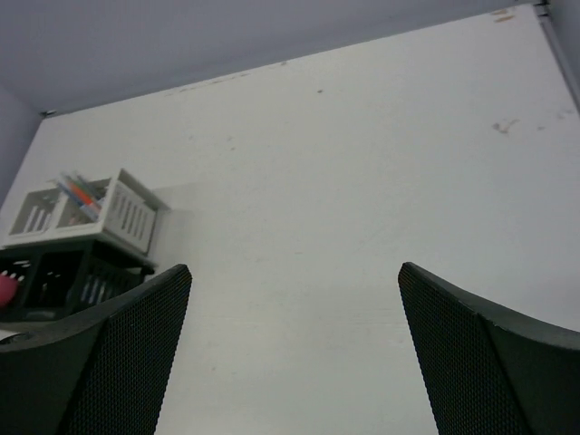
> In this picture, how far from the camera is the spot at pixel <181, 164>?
~67.5 cm
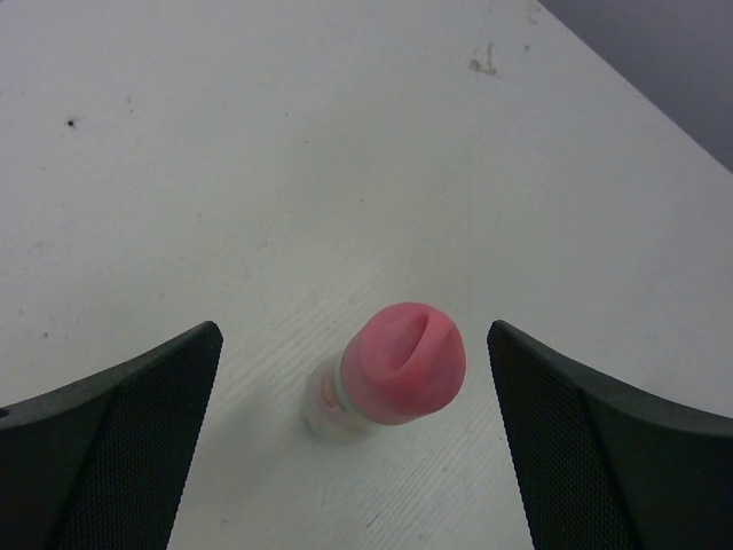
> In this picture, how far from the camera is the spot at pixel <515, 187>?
~33.5 cm
